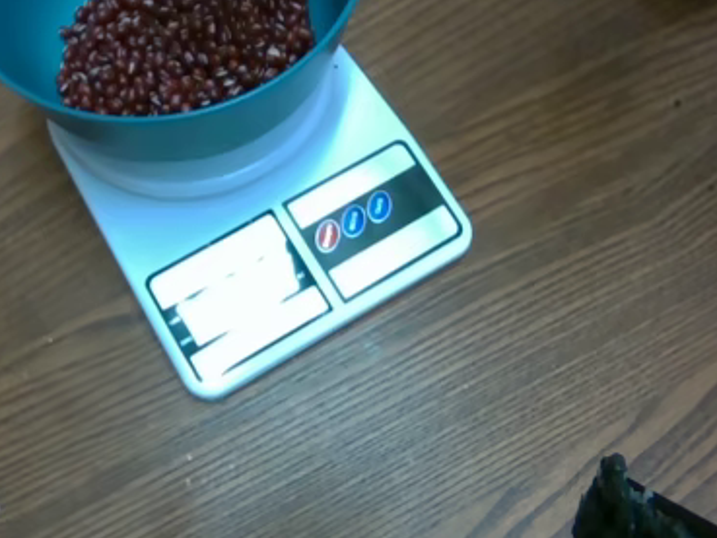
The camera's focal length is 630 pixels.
(1) Estimate how far from the lens the scale seen at (245, 348) is. Use cm. Answer in a sentence.
Solution: The estimated depth of the scale seen at (245, 348) from the camera is 27.7 cm.
(2) What depth would a depth sensor at the camera report for the beans seen at (183, 26) in cm? Answer in a sentence.
Solution: The camera sees the beans seen at (183, 26) at a depth of 28.8 cm.
(3) Distance, the scale seen at (245, 348) to the beans seen at (183, 26) in cm? Answer in a sentence.
Solution: The real-world distance between the scale seen at (245, 348) and the beans seen at (183, 26) is approximately 15.2 cm.
(4) What's the depth of the point at (669, 395) in this frame in cm? Answer in a sentence.
Solution: The z-distance from the camera to the point at (669, 395) is 30.1 cm.
(5) How far is the point at (113, 307) to the point at (440, 371) in cm? Answer in a sentence.
Solution: The distance of the point at (113, 307) from the point at (440, 371) is about 15.8 cm.
(6) Could you work out the distance between the point at (302, 494) and the point at (109, 284) in cm? Answer in a sentence.
Solution: A string stretched from the point at (302, 494) to the point at (109, 284) would measure 13.5 cm.
